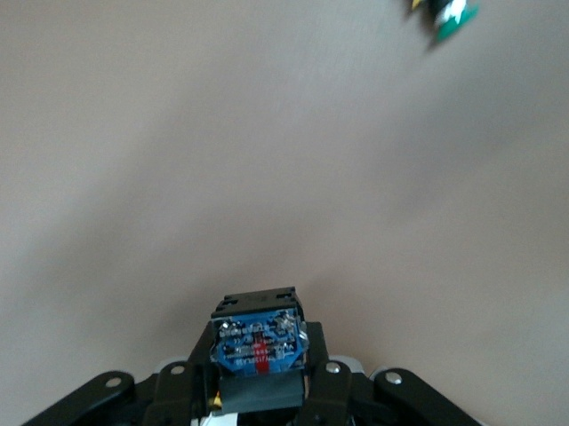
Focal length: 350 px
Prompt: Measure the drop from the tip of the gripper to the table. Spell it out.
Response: twenty-one centimetres

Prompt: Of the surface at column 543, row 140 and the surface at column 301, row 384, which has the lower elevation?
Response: the surface at column 543, row 140

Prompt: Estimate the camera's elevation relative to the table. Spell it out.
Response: thirty-six centimetres

